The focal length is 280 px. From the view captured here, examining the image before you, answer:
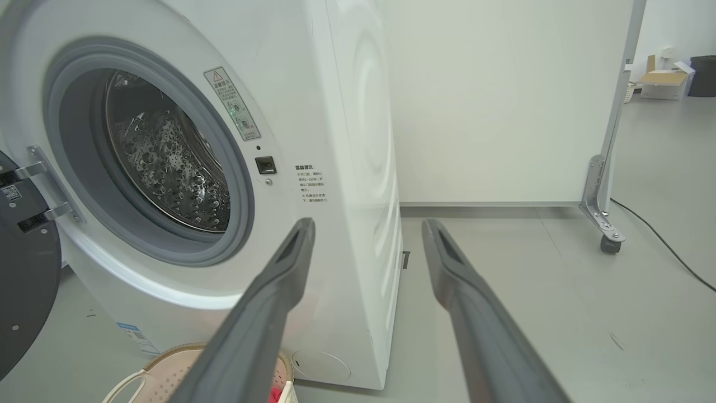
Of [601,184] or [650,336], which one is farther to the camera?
[601,184]

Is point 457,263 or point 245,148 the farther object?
point 245,148

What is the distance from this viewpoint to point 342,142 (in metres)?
0.271

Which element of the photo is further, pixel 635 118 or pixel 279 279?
pixel 635 118

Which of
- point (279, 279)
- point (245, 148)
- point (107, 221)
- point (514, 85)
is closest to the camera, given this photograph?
point (279, 279)

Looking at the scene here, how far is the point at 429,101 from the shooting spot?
28.67 inches

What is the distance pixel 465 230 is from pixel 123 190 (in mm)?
822

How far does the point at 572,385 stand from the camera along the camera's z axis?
43.6 cm

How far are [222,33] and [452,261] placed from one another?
10.12 inches

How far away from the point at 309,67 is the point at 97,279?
0.517m

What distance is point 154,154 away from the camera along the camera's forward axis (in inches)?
20.07

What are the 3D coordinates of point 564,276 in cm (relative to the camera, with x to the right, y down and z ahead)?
(49.5, 12.9, 63.3)

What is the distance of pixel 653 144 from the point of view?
1.192 m

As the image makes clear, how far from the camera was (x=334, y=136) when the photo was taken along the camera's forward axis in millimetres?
250

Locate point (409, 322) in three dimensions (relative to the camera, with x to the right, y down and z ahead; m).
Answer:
(0.120, 0.217, 0.595)

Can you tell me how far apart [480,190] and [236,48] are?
76.0 centimetres

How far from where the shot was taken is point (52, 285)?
38.3cm

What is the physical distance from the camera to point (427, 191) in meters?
0.859

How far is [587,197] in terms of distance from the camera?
29.60 inches

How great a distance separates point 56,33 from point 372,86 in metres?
0.362

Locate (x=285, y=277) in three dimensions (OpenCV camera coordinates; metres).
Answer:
(-0.019, 0.015, 0.077)

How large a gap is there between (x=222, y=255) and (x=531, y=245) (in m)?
0.756

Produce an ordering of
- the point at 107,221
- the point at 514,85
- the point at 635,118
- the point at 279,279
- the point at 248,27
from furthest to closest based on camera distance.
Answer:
the point at 635,118, the point at 514,85, the point at 107,221, the point at 248,27, the point at 279,279
